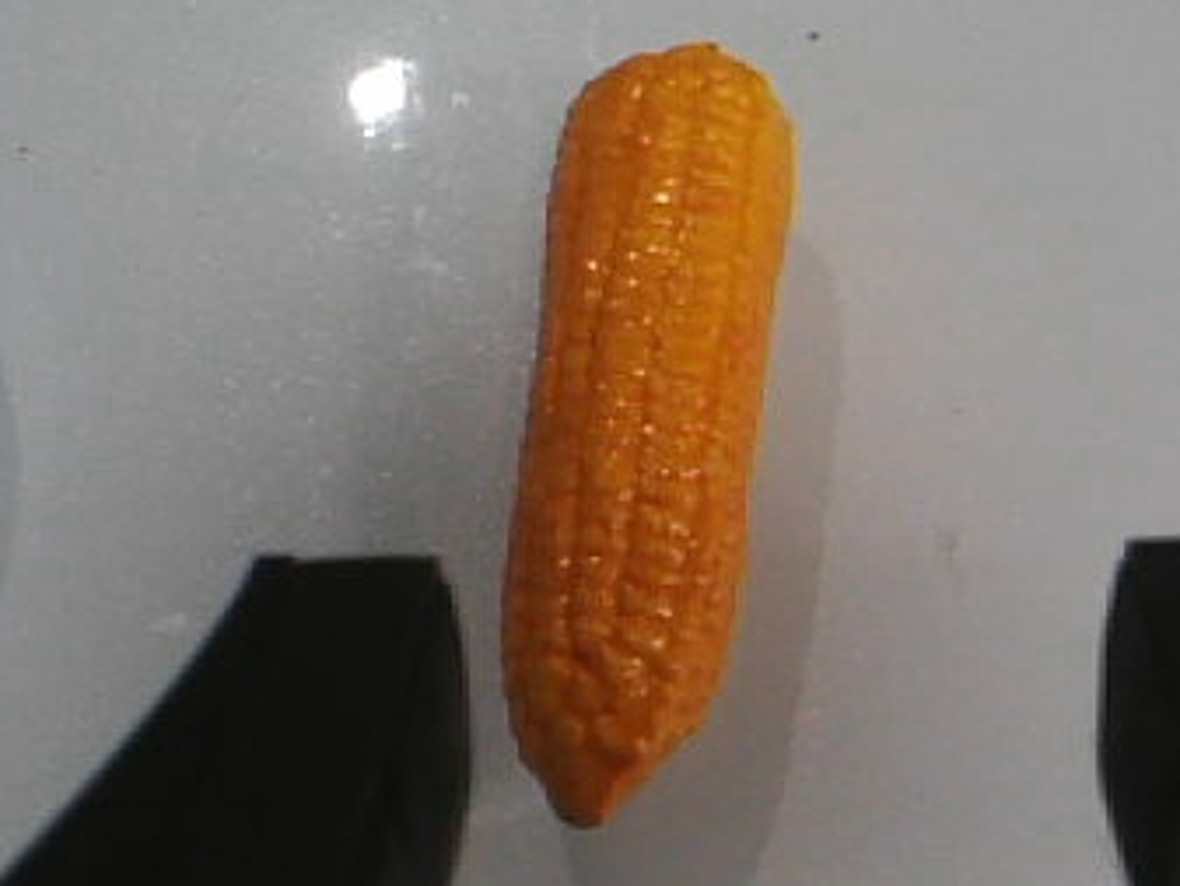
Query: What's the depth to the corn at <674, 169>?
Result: Roughly 30.0 cm.
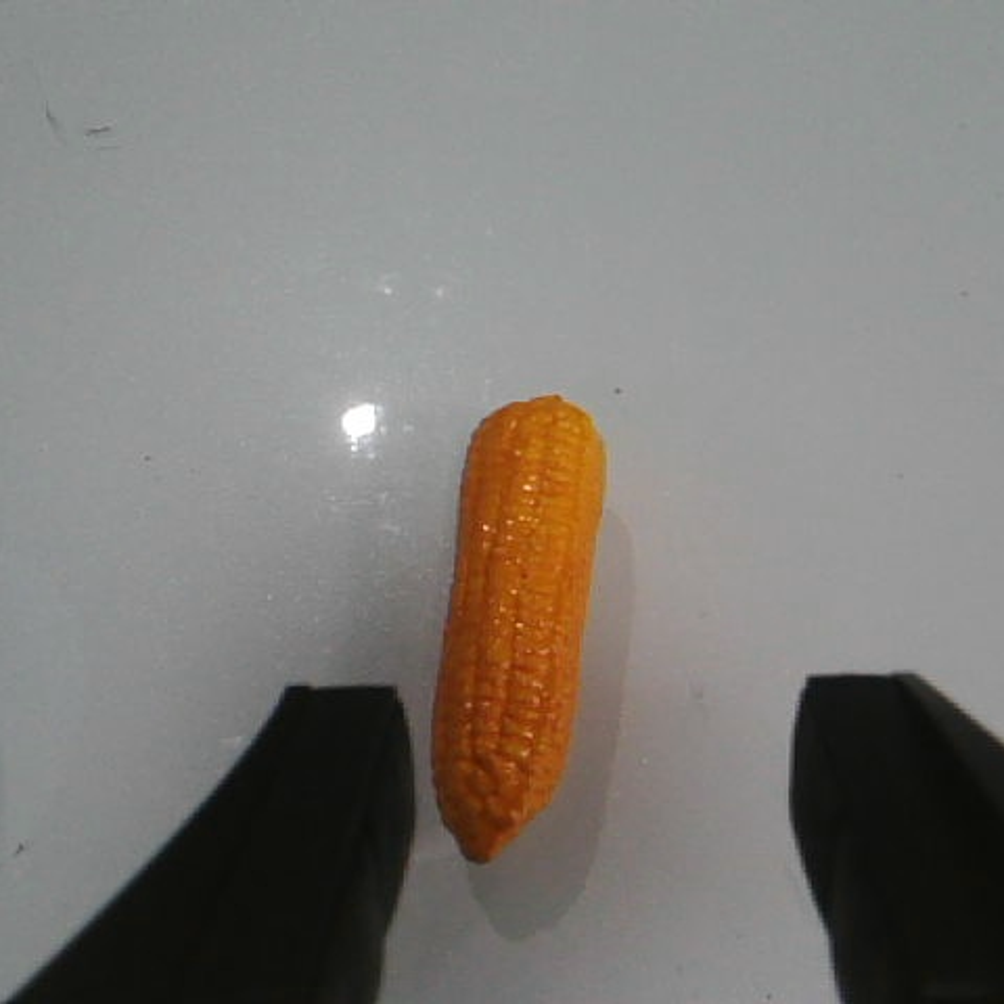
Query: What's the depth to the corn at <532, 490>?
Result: Roughly 29.9 cm.
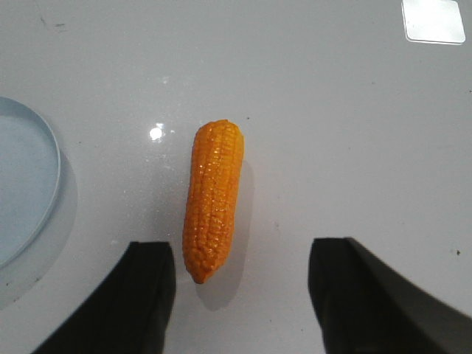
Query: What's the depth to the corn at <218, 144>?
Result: Roughly 29.8 cm.
